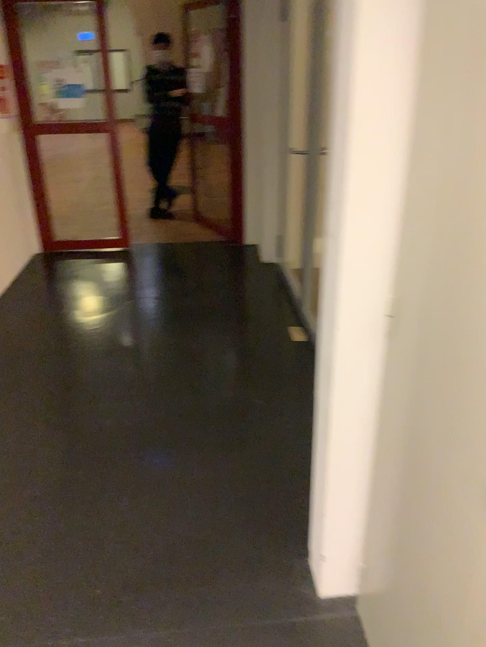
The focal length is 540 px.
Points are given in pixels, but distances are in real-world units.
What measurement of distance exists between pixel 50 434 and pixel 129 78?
3184 mm

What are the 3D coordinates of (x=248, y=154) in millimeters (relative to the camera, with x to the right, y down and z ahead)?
(54, -1438, 4762)

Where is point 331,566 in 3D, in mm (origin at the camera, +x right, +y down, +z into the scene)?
(268, 747, 1608)

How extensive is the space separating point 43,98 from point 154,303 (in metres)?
2.05

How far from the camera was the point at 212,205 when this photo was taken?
4.99 metres

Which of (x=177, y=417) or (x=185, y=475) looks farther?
(x=177, y=417)

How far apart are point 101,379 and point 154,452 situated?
74cm

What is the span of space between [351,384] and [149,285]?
120 inches

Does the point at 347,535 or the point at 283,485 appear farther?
the point at 283,485

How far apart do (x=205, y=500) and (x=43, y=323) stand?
6.63 feet

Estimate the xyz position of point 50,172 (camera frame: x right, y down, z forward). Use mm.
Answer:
(-1643, -1243, 4621)

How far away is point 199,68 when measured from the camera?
179 inches

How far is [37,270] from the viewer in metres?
4.47

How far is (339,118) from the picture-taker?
1070 mm

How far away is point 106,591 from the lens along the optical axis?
1646 mm

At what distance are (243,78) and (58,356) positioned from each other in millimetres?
2807

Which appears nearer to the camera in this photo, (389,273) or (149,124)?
(389,273)

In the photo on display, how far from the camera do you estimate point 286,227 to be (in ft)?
14.5

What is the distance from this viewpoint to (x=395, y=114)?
1.00 m

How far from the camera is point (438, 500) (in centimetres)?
97

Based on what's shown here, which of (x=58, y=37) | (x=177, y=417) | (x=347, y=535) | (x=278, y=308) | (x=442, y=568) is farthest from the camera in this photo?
(x=58, y=37)

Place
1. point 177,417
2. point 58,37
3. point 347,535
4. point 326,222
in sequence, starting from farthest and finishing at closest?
point 58,37 > point 177,417 > point 347,535 > point 326,222

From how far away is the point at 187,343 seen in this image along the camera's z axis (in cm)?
325
